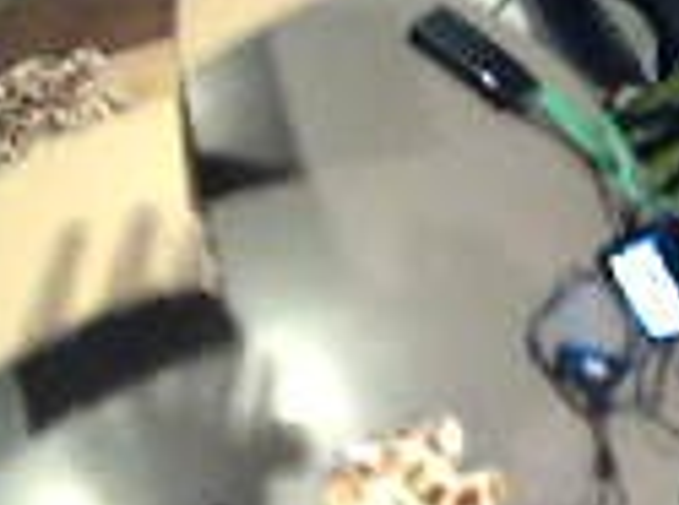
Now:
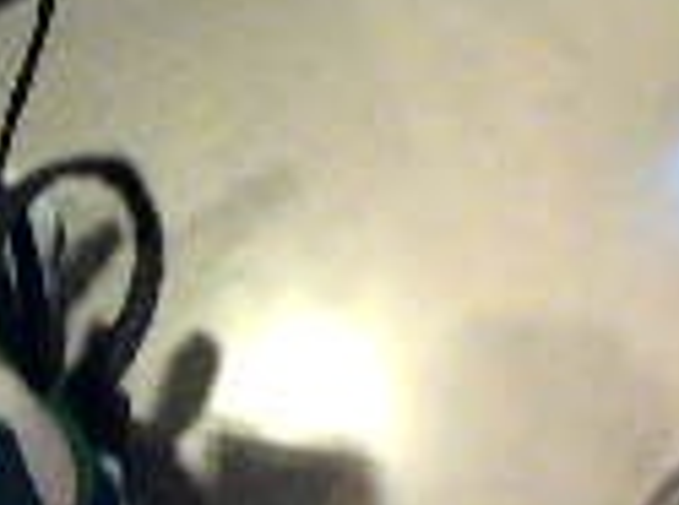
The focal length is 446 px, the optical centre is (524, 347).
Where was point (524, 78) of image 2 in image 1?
[303, 450]
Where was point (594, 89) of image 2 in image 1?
[348, 429]
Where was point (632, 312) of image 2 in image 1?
out of view
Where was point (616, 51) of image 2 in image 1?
[372, 376]
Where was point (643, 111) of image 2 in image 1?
[384, 423]
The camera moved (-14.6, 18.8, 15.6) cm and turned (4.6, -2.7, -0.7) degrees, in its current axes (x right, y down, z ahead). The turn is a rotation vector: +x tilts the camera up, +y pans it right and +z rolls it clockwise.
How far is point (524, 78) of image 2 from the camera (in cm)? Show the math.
Same point in image 1: (303, 450)
Lens distortion: too large to triangulate
Depth by eye ~ 13.4 cm
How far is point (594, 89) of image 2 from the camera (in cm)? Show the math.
Same point in image 1: (348, 429)
Lens distortion: too large to triangulate
Depth by eye ~ 15.7 cm
